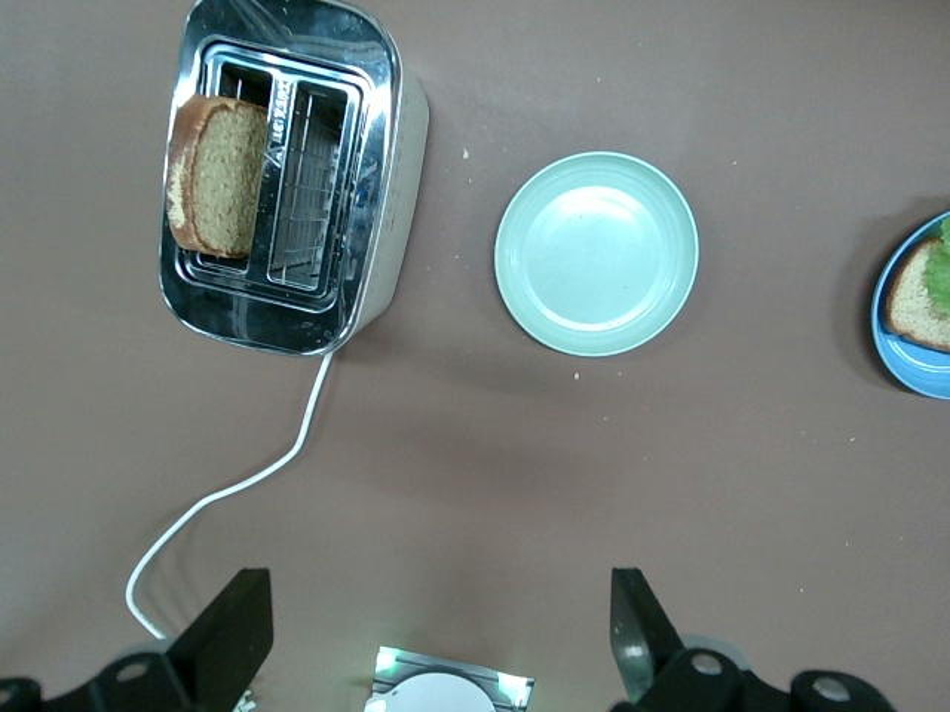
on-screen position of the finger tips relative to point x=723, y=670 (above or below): above
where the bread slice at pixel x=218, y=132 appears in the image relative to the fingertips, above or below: above
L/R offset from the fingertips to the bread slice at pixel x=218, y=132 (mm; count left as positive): 157
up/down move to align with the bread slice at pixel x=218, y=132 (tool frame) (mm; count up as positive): 191
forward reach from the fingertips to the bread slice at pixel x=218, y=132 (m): 0.219
